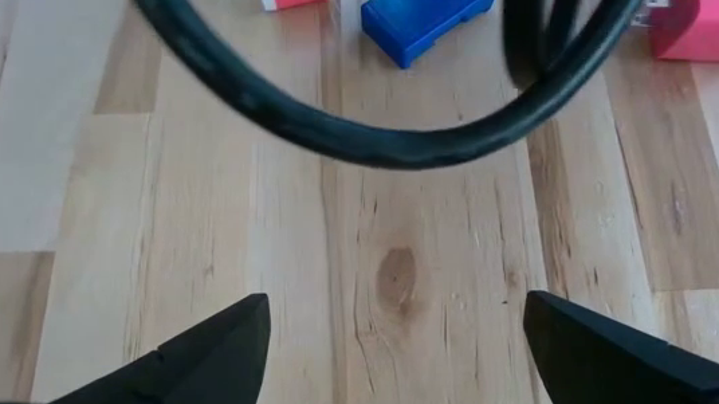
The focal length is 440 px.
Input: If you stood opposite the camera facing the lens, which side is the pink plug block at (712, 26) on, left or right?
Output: Left
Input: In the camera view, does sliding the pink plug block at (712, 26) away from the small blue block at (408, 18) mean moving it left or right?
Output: Right
